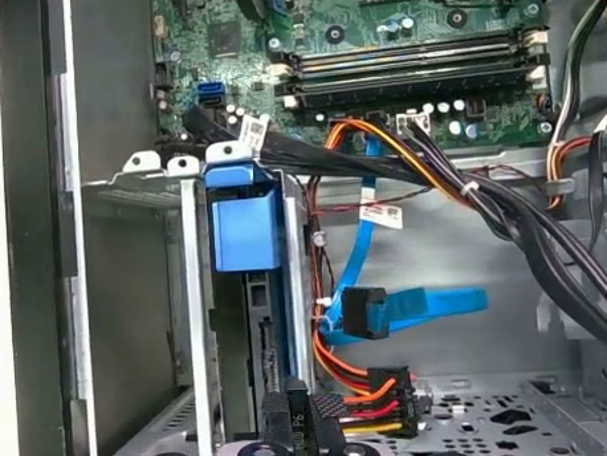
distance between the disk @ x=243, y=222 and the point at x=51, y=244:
2.7 inches
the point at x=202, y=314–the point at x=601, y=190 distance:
7.6 inches
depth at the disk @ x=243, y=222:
7.6 inches
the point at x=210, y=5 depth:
13.5 inches
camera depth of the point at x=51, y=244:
7.2 inches
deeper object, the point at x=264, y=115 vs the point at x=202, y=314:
The point at x=264, y=115
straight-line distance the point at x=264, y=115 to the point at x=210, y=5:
3.4 inches
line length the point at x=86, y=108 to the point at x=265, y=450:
6.5 inches
